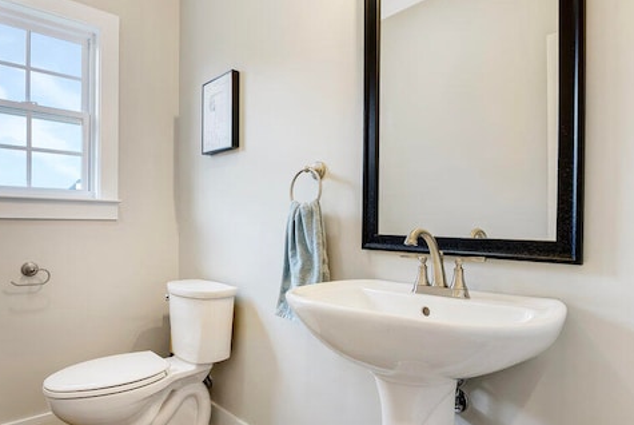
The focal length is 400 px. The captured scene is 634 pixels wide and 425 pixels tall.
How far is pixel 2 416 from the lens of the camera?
170 cm

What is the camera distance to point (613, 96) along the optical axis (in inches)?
35.5

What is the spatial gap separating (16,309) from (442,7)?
213cm

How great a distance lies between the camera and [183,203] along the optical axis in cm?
226

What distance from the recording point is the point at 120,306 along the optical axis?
2.08 metres

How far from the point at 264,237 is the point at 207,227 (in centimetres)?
50

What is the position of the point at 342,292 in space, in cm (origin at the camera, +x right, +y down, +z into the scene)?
(7, 24, 116)

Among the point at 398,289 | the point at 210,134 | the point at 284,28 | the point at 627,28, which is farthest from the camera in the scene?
the point at 210,134

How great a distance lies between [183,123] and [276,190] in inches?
37.7

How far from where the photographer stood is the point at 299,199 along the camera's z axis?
5.15ft

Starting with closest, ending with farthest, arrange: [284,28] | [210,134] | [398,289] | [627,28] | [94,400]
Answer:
1. [627,28]
2. [398,289]
3. [94,400]
4. [284,28]
5. [210,134]

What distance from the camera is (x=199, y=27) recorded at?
7.18 ft

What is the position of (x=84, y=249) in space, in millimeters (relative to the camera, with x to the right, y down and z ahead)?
(-1196, 191, 1972)

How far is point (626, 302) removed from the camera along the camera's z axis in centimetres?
85

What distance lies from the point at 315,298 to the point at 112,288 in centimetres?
149

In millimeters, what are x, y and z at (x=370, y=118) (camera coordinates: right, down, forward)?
(172, -304, 1327)

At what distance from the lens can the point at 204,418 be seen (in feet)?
5.88

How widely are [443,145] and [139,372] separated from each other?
1414 mm

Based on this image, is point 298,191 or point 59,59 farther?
point 59,59

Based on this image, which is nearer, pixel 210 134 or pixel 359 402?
pixel 359 402

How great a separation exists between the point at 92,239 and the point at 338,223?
1.37m

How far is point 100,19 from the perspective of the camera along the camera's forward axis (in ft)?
6.81
